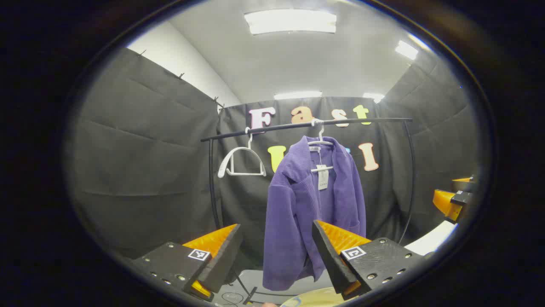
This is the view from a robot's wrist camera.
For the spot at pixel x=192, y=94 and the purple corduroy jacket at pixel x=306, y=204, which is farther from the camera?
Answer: The spot at pixel x=192, y=94
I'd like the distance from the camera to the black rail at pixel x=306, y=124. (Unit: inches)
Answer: Around 18.7 in
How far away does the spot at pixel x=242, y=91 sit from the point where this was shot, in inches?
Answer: Around 103.6 in
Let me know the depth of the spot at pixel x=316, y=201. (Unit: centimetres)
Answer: Around 33.0 cm
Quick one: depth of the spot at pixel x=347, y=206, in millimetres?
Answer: Around 382 mm
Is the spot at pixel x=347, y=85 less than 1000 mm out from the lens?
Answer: Nope
